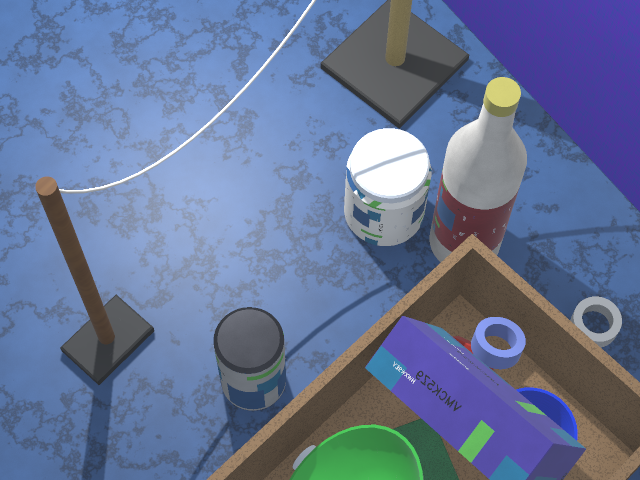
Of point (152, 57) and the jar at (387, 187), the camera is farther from point (152, 57).
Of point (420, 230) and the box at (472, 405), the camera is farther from point (420, 230).
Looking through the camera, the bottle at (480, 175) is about 1.2 m away.
